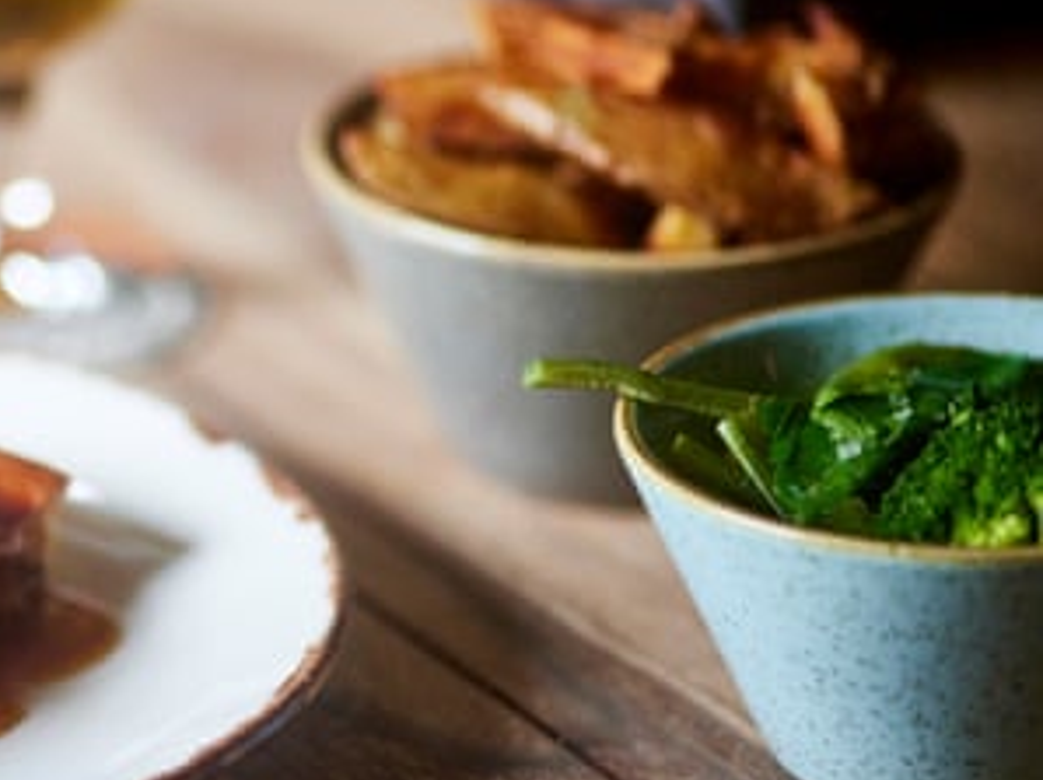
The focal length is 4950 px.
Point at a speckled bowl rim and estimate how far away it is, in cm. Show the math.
Pixel: (572, 253)
Endpoints: (306, 169), (936, 218)
Size in pixels = √((936 - 306)² + (218 - 169)²) = 632 px
Actual size ≈ 11.5 cm
Distance from the camera = focal length · actual size / size in pixels = 4950 · 11.5 / 632 = 90.1 cm
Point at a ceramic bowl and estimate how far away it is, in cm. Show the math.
Pixel: (568, 309)
Endpoints: (386, 316), (904, 281)
Size in pixels = √((904 - 386)² + (316 - 281)²) = 519 px
Actual size ≈ 9.1 cm
Distance from the camera = focal length · actual size / size in pixels = 4950 · 9.1 / 519 = 86.8 cm
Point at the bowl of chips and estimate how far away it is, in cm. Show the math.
Pixel: (617, 204)
Endpoints: (358, 274), (932, 113)
Size in pixels = √((932 - 358)² + (274 - 113)²) = 596 px
Actual size ≈ 10.5 cm
Distance from the camera = focal length · actual size / size in pixels = 4950 · 10.5 / 596 = 87.2 cm
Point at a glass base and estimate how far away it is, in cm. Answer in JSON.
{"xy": [12, 306], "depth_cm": 99.7}
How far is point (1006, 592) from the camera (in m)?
0.74
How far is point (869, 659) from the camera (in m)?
0.76
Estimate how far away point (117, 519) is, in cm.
84.9
